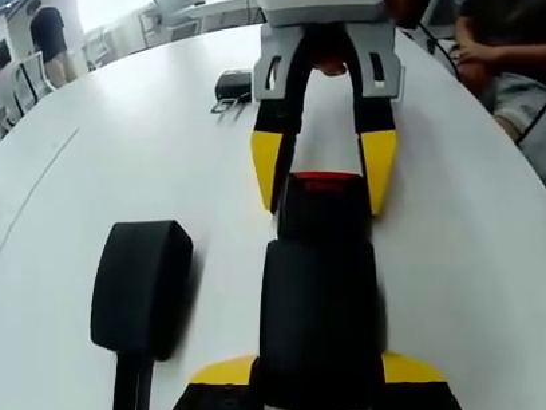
> Depth-wise, which is further back, the point at x=234, y=66 or the point at x=155, y=27?
The point at x=155, y=27, I'd say.
> The point at x=237, y=141 is how far from the point at x=170, y=123?
Roughly 10.0 cm in a straight line.
> How much is the distance from the point at x=155, y=27 to the point at x=249, y=97?
About 398.8 cm apart.
> What is the distance between the camera and the point at x=249, y=97?
About 28.6 cm from the camera.
> the point at x=265, y=280 vs the point at x=170, y=123, which is further away
The point at x=170, y=123 is the farther one.
> Estimate how far from the lens the point at x=237, y=141 is.
It's roughly 24.4 cm from the lens.
> Camera-to-point at x=177, y=375 range?
Estimated at 12.0 cm.
